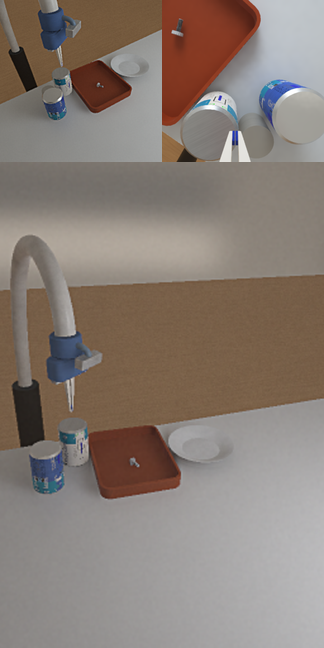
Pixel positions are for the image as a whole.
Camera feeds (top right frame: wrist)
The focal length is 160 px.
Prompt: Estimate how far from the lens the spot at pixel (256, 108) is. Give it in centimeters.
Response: 31.5 cm

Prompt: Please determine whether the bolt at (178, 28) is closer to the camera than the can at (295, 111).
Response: no

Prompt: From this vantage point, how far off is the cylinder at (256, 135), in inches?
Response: 9.9 in

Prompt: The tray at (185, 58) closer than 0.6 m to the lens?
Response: yes

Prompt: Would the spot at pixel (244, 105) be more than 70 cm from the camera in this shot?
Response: no

